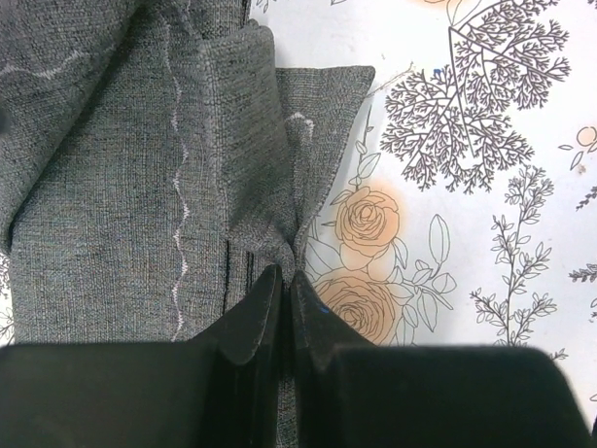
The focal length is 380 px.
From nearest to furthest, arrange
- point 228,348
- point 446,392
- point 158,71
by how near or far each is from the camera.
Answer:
point 446,392 → point 228,348 → point 158,71

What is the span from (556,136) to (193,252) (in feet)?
0.494

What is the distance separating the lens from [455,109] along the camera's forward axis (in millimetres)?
150

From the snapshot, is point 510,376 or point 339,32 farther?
point 339,32

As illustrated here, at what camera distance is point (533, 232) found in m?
0.155

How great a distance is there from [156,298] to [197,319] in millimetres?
20

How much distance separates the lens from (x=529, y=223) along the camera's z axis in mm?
155

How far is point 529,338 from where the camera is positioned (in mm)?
162

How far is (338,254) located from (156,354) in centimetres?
13.0

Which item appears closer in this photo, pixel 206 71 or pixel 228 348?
pixel 228 348

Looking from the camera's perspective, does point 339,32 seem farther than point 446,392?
Yes

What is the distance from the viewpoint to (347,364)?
0.038 meters

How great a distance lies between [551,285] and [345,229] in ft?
0.290

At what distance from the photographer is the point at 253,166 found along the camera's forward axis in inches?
5.19

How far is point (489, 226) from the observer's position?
0.156m

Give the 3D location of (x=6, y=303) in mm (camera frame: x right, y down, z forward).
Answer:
(-134, 37, 170)

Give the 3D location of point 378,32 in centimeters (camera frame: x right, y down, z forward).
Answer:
(3.1, -7.3, 14.7)

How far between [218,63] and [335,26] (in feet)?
0.195

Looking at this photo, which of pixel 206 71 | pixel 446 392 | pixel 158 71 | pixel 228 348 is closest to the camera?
pixel 446 392

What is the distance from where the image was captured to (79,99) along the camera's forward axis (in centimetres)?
13.6

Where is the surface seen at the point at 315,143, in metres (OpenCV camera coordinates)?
(0.006, -0.031, 0.148)

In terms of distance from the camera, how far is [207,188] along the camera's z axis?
5.97 inches

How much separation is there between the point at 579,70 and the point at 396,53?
0.069m
